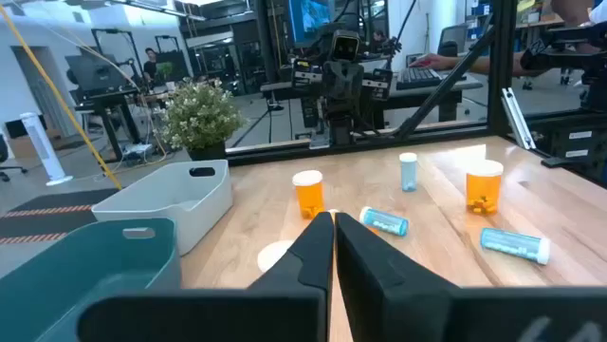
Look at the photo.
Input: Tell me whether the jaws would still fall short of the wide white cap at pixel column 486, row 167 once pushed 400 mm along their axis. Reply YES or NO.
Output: NO.
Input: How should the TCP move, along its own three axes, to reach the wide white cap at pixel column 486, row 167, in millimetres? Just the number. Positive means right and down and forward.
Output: (225, 74, 284)
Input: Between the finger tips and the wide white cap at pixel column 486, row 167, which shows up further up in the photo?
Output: The wide white cap at pixel column 486, row 167.
